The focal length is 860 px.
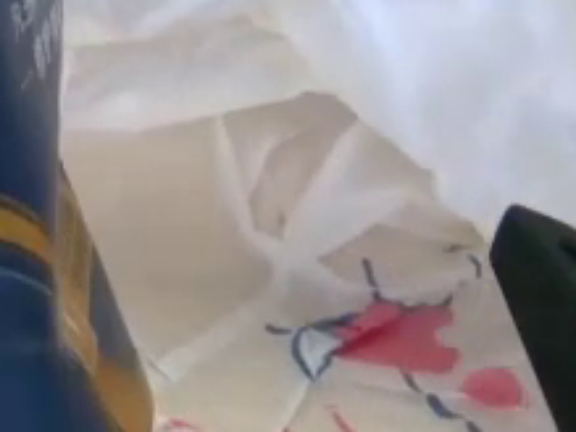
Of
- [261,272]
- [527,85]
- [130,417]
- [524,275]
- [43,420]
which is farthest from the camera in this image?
[261,272]

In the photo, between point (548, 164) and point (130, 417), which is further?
point (548, 164)

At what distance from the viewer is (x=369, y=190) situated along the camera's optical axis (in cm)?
30.8

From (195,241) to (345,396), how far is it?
7.9 cm

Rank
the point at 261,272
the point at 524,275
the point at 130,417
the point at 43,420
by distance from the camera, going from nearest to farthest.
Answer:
1. the point at 524,275
2. the point at 43,420
3. the point at 130,417
4. the point at 261,272

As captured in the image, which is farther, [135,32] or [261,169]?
[261,169]

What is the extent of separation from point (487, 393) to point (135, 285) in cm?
11.1

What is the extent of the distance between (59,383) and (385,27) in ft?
0.491

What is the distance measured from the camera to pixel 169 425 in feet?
0.777

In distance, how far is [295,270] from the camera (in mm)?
293

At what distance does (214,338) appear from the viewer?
269 millimetres

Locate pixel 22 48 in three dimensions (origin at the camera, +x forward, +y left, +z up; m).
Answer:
(0.121, 0.038, 0.024)

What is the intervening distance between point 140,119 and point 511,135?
11.9 centimetres

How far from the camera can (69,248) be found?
0.149 metres

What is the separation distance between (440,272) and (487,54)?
0.074 meters

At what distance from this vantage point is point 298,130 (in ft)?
1.044

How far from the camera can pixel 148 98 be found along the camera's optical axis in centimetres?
29.3

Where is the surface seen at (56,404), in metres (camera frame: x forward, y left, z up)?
(0.153, 0.042, -0.035)

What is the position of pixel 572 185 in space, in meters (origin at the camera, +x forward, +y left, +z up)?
(0.255, -0.074, 0.007)

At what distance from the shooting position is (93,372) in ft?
0.534

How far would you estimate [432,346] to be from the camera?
27.0 cm

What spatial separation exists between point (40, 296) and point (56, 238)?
1.0cm

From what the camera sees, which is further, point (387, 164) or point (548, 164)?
point (387, 164)
